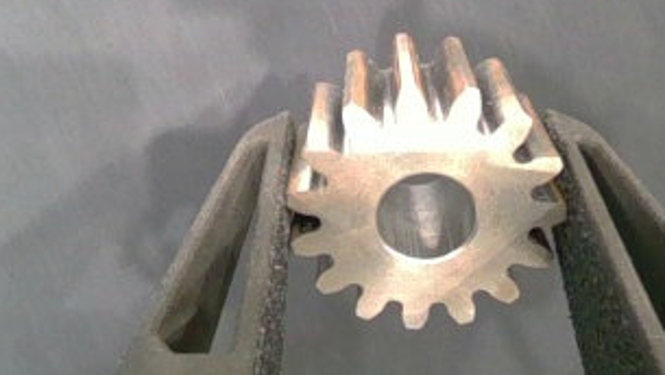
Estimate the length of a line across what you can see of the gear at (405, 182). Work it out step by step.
Physical size ≈ 3.7 cm
Edges: (291, 182), (550, 182)
Size in pixels = 550 - 291 = 259 px
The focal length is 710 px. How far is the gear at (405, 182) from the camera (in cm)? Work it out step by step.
Depth = focal length * physical size / size in pixels = 710 * 3.7 / 259 = 10.1 cm
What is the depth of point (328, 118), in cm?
10.6
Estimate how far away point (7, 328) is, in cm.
20.4
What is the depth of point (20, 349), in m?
0.206
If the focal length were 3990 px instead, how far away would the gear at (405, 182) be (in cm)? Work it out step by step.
Depth = focal length * physical size / size in pixels = 3990 * 3.7 / 259 = 57.0 cm
